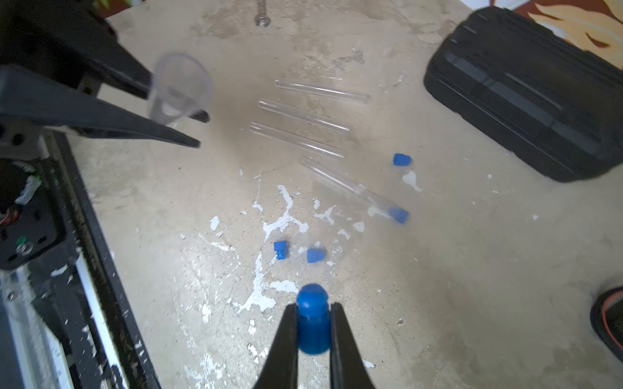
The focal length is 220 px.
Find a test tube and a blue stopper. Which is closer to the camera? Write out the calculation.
Test tube: pixel (325, 91), depth: about 35.4 cm
Blue stopper: pixel (312, 299), depth: about 8.6 cm
Compare the depths: 8.6 < 35.4
Closer to the camera: blue stopper
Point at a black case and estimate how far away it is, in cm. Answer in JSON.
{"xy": [537, 92], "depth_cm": 26.7}
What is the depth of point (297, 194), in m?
0.301
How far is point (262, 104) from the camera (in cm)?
34.8
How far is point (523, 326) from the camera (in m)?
0.249
